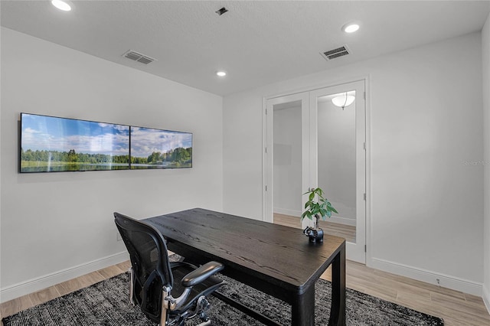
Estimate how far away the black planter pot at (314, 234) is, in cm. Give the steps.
Opposite edges: (303, 233), (324, 233)
True span ~ 15.4 cm
Apparent span = 324 - 303 = 21 px
Focal length ~ 230 px
Distance from the camera = focal length * true span / apparent span = 230 * 15.4 / 21 = 168.7 cm
